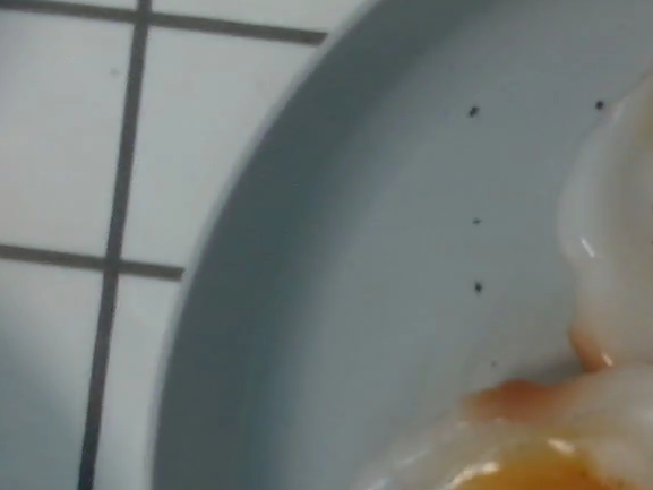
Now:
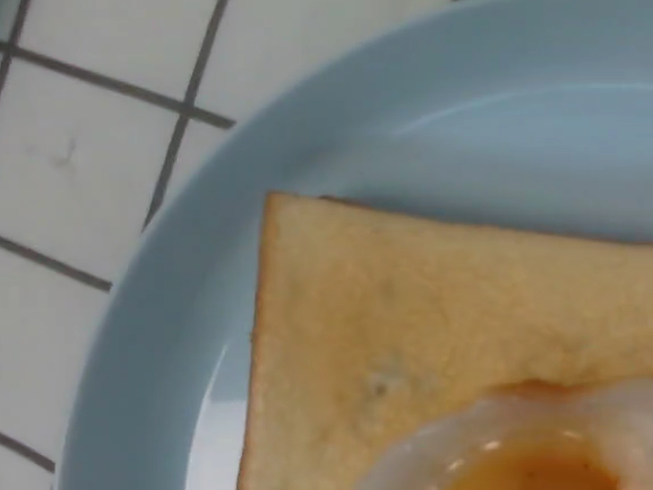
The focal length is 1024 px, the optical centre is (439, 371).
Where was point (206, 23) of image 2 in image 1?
out of view
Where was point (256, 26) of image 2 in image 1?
out of view
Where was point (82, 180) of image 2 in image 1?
out of view
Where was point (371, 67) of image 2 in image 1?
out of view
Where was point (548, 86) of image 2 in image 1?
out of view
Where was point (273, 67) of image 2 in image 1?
out of view
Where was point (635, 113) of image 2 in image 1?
out of view
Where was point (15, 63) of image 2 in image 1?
out of view
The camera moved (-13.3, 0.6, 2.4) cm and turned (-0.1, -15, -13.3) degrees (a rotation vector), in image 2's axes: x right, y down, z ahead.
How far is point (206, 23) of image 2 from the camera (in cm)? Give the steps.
In image 1: out of view, so can't triangulate
Depth by eye: about 22.1 cm
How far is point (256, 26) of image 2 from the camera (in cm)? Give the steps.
In image 1: out of view, so can't triangulate
Depth by eye: about 21.7 cm
